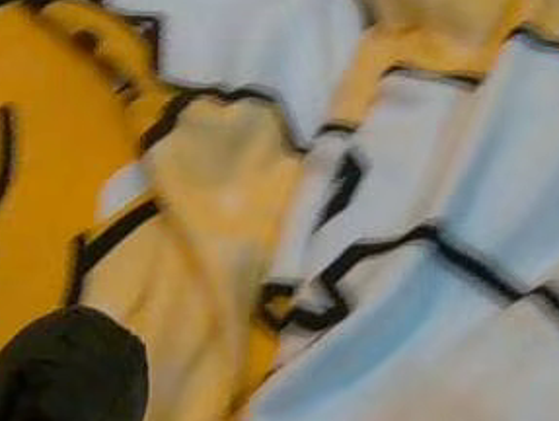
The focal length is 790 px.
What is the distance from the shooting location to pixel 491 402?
161 mm

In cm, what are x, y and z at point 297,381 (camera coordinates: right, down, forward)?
(0.4, 3.8, 17.4)

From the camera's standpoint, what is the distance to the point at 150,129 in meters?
0.244

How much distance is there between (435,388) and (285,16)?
0.158 m

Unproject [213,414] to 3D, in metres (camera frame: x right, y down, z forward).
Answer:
(-0.016, 0.050, 0.193)

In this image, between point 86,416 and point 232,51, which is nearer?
point 86,416

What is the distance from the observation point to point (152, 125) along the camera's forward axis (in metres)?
0.245

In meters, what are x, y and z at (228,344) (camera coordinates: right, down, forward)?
(-0.013, 0.034, 0.200)

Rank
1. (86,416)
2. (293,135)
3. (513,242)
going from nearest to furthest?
1. (86,416)
2. (513,242)
3. (293,135)

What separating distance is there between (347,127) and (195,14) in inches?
3.07

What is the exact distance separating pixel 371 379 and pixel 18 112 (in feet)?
0.489

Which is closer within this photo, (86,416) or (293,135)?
(86,416)

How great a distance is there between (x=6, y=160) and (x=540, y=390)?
6.68 inches

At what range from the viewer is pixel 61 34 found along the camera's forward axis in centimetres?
27.4

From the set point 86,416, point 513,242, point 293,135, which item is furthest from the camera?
point 293,135

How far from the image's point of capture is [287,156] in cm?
24.0

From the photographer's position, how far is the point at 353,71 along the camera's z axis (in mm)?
260

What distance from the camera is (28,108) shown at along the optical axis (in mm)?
258

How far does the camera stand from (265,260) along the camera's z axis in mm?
213

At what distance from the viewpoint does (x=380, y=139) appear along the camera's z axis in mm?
225

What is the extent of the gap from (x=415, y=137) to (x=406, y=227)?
0.035 m

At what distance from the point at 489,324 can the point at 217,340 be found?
7.0 centimetres
